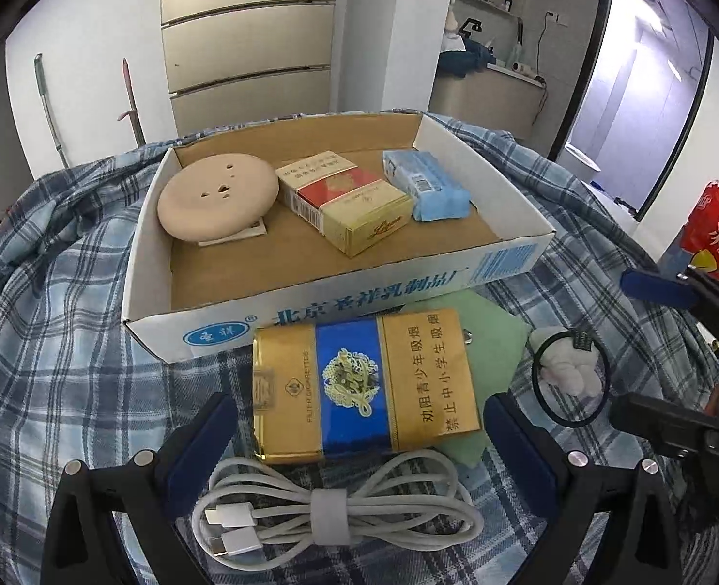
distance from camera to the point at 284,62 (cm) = 71.4
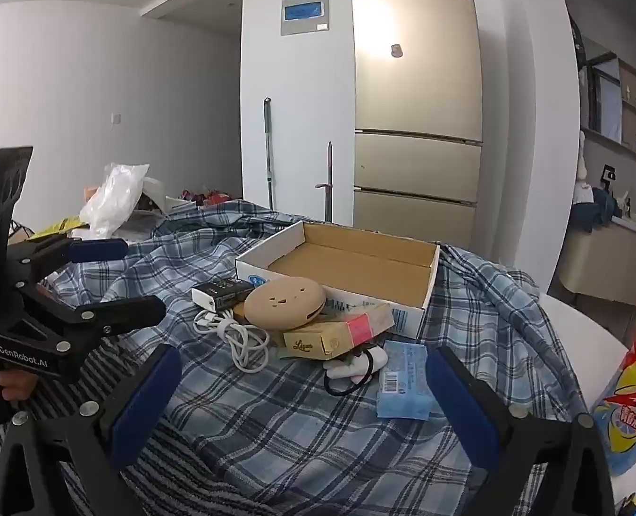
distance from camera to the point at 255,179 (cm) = 198.4
